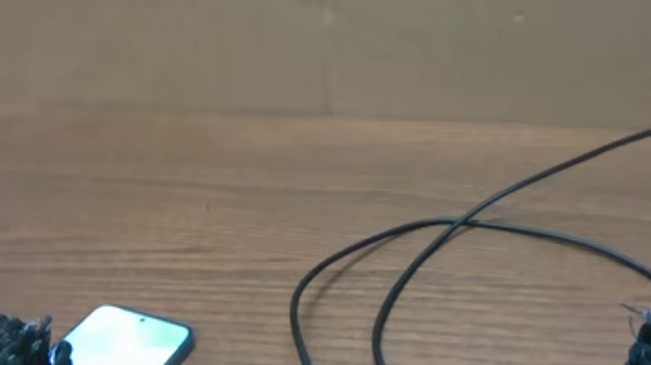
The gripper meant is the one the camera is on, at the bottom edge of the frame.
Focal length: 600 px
Tell me the sideways distance I'd have to cover to line up with the phone. Report lengths in mm.
125 mm left
From the fingertips, how far forward (along the gripper axis) is the phone in mm?
191 mm
